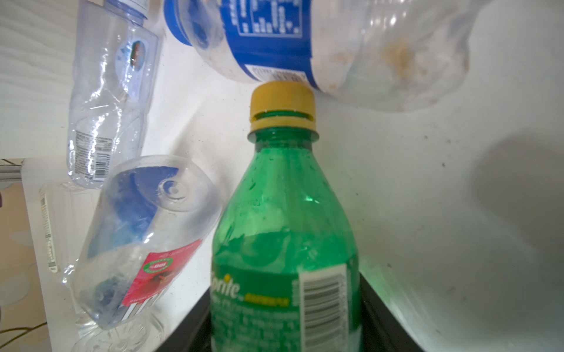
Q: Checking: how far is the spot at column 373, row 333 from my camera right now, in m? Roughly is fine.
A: 0.06 m
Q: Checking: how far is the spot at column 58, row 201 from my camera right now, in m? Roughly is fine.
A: 0.21 m
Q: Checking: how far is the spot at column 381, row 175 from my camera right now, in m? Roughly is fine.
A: 0.11 m
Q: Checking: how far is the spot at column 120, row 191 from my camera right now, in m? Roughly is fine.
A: 0.13 m
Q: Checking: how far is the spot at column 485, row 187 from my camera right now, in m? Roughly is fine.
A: 0.09 m
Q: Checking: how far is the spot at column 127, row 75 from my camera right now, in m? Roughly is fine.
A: 0.18 m
